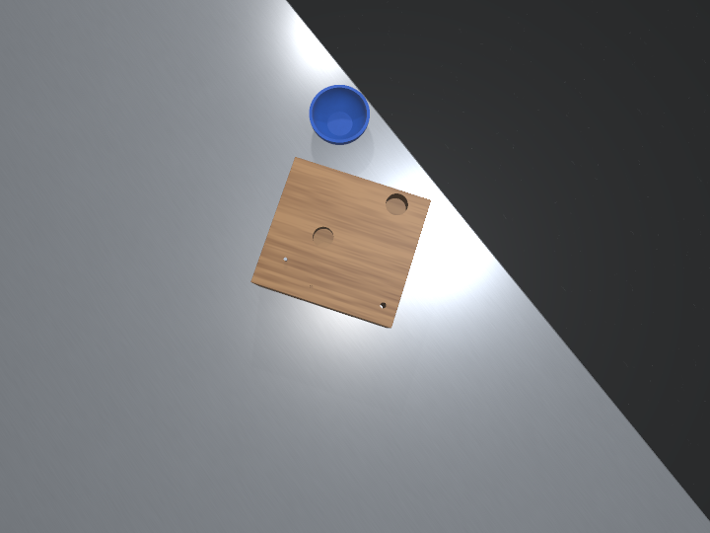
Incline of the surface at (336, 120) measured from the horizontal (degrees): 0°
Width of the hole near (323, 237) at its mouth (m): 0.027 metres
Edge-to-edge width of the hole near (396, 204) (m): 0.029 metres
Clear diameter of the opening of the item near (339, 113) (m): 0.076 metres
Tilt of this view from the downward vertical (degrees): 7°
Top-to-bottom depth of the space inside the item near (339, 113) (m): 0.034 metres
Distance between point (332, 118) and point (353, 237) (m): 0.199 metres
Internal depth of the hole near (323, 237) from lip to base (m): 0.013 metres
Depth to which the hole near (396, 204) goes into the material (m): 0.023 metres
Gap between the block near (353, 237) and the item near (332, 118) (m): 0.045 metres
